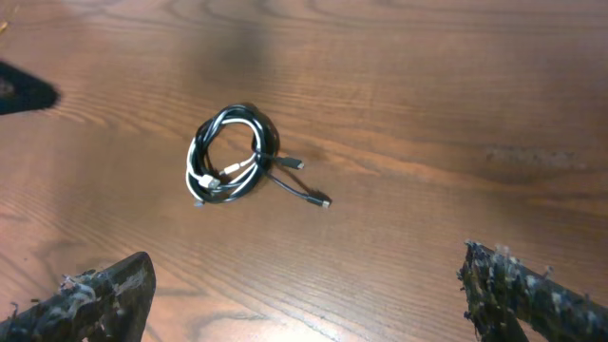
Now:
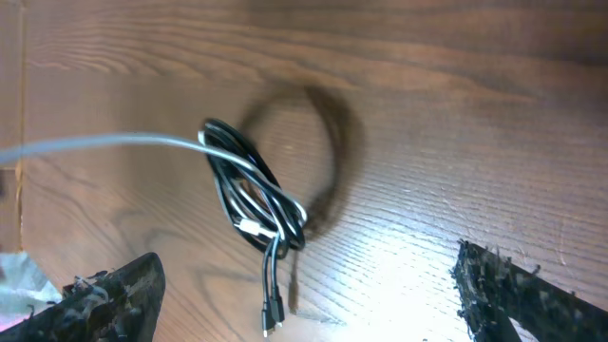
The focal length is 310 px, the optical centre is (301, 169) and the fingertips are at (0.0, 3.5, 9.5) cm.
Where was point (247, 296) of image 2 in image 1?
[186, 309]
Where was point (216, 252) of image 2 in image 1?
[163, 274]
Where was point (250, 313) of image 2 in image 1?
[186, 325]
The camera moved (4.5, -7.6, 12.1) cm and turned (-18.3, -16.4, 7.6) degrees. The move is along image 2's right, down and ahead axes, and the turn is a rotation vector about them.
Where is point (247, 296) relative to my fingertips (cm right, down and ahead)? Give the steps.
Match in image 1: (186, 309)
Lens distortion: small
With the camera's turn undone = (186, 309) rotated by (18.3, 16.4, -7.6) degrees = (296, 204)
Disparity in y = 204 - 296 = -92 px
Pixels from centre = 204 - 169 = 35 px
Depth = (focal length * move down - pixels from centre * move ahead) / disparity = (310 * (-7.6) - 35 * 12.1) / (-92) = (-2356 - 423.5) / (-92) = -2779.5 / (-92) = 30.2 cm
Right of the camera = (x - centre x) * depth / focal length = (247 - 301) * 30.2 / 310 = -5.3 cm
Down from the camera = (y - centre y) * depth / focal length = (296 - 169) * 30.2 / 310 = 12.4 cm
From the fingertips = (right, down, depth) - fingertips = (-5.3, 12.4, 30.2) - (0.0, 3.5, 9.5) = (-5.3, 8.9, 20.7) cm
Would the fingertips close on that exact spot? no
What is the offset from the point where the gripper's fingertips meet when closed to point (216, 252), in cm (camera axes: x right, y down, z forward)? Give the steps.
Match in image 1: (163, 274)
Lens distortion: small
With the camera's turn undone = (163, 274) rotated by (18.3, 16.4, -7.6) degrees = (271, 177)
Disparity in y = 177 - 252 = -75 px
Pixels from centre = 177 - 169 = 8 px
Depth = (focal length * move down - pixels from centre * move ahead) / disparity = (310 * (-7.6) - 8 * 12.1) / (-75) = (-2356 - 96.8) / (-75) = -2452.8 / (-75) = 32.7 cm
Right of the camera = (x - centre x) * depth / focal length = (216 - 301) * 32.7 / 310 = -9.0 cm
Down from the camera = (y - centre y) * depth / focal length = (252 - 169) * 32.7 / 310 = 8.8 cm
From the fingertips = (right, down, depth) - fingertips = (-9.0, 8.8, 32.7) - (0.0, 3.5, 9.5) = (-9.0, 5.3, 23.2) cm
Would the fingertips close on that exact spot? no
